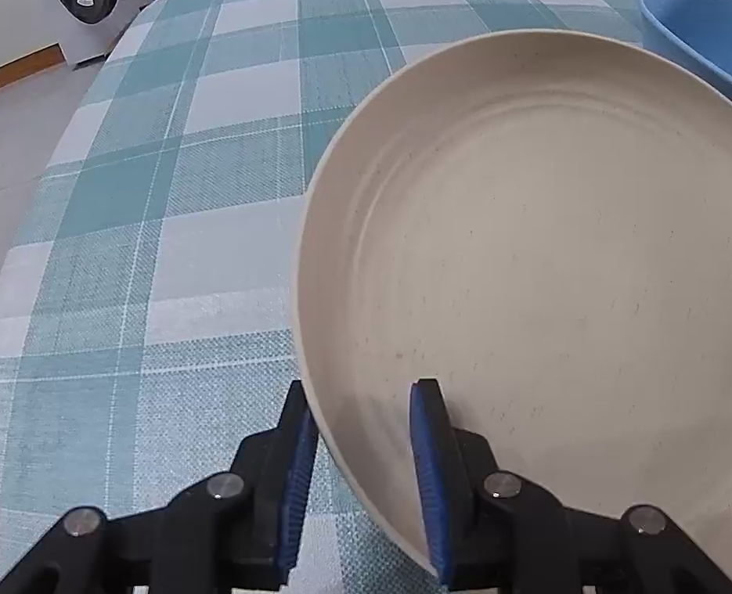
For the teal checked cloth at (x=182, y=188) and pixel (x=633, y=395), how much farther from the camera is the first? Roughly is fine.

The teal checked cloth at (x=182, y=188) is farther by 4 inches.

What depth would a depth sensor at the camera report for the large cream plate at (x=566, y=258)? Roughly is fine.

Close to 6 inches.

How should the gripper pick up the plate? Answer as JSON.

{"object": "plate", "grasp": "pinch the raised rim with one finger on each side", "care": "lift slowly and keep it level"}

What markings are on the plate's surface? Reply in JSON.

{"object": "plate", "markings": "small dark specks"}

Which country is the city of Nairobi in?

Nairobi is in Kenya.

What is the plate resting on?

It is resting on a surface covered with a checked cloth.

